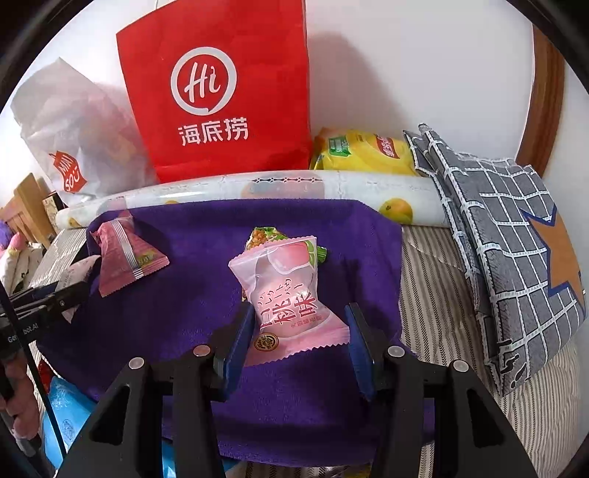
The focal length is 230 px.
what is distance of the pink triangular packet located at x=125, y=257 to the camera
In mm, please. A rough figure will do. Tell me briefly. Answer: Looks like 170 millimeters.
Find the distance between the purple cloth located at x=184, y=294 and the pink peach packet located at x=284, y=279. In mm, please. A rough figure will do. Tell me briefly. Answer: approx 117 millimeters
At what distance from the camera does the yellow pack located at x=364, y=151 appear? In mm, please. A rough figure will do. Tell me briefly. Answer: Roughly 261 millimeters.
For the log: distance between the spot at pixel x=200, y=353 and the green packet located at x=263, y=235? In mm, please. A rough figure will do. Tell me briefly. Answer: I get 99 millimeters.
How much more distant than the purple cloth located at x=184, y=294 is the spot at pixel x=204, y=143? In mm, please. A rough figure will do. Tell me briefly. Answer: Depth difference is 54 millimeters.
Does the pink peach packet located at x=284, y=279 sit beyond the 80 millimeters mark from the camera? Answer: yes
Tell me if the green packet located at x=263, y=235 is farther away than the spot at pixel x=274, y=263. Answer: yes
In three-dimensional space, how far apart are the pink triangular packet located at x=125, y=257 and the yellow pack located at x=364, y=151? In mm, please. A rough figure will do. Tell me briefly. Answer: Looks like 297 millimeters.
